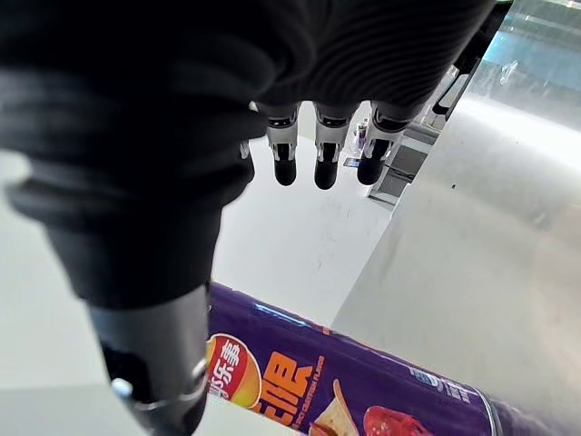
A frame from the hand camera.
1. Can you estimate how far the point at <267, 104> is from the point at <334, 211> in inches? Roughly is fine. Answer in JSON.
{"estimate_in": 37}
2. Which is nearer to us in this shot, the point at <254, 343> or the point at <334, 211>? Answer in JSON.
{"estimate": "point at <254, 343>"}
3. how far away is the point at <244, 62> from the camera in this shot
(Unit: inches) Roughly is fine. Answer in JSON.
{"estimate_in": 2}
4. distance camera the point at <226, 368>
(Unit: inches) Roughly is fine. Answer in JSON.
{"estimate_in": 6}
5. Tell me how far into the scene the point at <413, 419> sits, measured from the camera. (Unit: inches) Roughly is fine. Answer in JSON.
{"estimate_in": 5}
